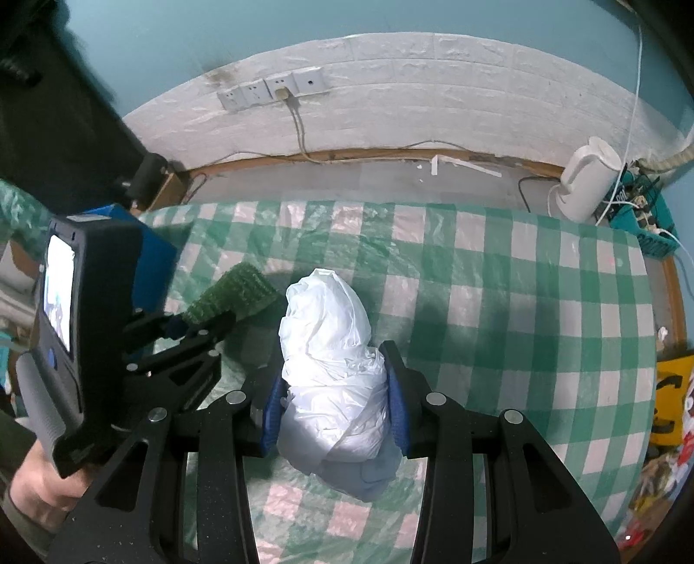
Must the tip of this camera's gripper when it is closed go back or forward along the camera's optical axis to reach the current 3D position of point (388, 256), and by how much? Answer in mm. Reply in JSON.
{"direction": "forward", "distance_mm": 110}

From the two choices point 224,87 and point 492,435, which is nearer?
point 492,435

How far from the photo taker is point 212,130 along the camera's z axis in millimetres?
750

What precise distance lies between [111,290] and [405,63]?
704mm

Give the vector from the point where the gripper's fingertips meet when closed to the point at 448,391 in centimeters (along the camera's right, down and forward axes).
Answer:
(9.3, 5.6, 6.6)

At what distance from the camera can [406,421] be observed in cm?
6.9

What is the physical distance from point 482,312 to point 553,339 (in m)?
0.08

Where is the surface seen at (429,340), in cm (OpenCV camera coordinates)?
(7.9, 5.1, 21.4)

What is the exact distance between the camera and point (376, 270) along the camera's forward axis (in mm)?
240

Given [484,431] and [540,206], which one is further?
[540,206]

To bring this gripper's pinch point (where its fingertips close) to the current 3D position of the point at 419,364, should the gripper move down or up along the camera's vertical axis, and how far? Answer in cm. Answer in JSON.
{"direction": "down", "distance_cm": 3.4}

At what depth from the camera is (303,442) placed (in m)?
0.08

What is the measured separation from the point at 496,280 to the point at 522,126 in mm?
653

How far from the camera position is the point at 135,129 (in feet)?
2.34

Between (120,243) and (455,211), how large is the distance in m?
0.25

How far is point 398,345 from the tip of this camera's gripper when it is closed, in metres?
0.10

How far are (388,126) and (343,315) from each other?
0.74m

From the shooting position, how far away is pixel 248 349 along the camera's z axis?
0.777 feet

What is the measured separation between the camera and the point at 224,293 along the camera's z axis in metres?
0.20

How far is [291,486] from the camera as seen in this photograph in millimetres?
181

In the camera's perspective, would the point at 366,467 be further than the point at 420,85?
No

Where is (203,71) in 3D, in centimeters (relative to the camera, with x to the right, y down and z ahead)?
(-38.4, -60.4, 52.4)

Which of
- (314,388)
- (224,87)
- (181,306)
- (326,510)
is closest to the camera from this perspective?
(314,388)

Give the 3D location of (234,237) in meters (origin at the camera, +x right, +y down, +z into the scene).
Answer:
(-0.112, -0.047, 0.276)

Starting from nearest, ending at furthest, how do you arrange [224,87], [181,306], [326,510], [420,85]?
[326,510] → [181,306] → [420,85] → [224,87]

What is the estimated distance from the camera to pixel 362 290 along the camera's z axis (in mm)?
238

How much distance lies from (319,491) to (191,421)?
0.580 feet
